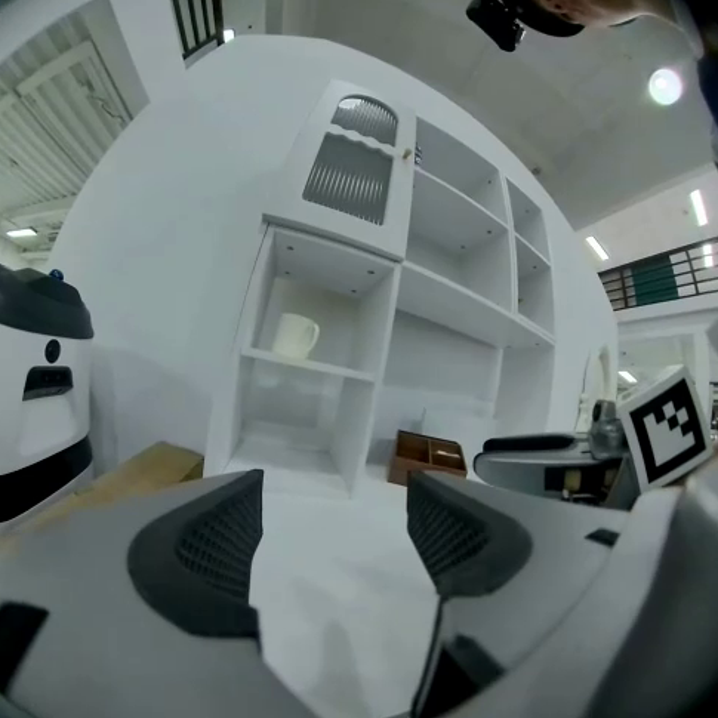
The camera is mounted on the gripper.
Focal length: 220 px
**Question:** Does the cup fit in 17 centimeters of space side to side?
**Answer:** yep

